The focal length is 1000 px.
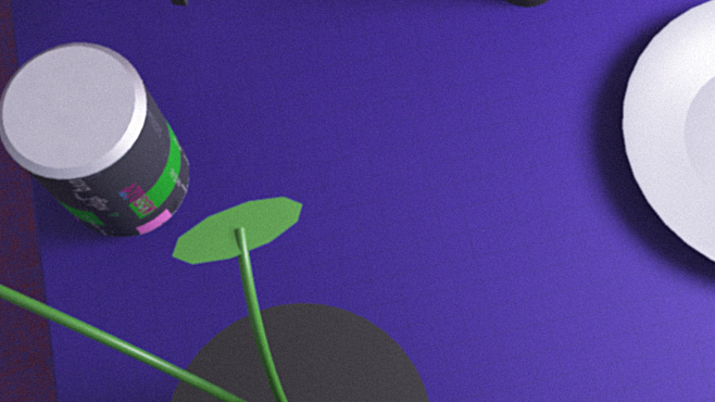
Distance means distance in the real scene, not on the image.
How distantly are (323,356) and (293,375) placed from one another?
0.016m

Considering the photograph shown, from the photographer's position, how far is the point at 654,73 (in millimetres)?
593

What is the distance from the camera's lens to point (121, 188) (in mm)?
522

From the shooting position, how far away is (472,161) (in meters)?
0.597

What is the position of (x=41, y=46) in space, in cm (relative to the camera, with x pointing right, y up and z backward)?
(-19.9, 9.8, -63.7)

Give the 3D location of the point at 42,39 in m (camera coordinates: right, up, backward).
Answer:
(-0.198, 0.102, -0.639)

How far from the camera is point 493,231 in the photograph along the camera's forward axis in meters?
0.583

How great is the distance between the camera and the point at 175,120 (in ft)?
2.022

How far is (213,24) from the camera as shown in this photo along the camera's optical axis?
0.636m

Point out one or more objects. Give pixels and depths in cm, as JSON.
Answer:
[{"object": "can", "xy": [95, 139], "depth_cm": 49.4}]

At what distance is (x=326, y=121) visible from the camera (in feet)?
2.004

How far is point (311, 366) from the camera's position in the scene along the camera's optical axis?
0.455 metres
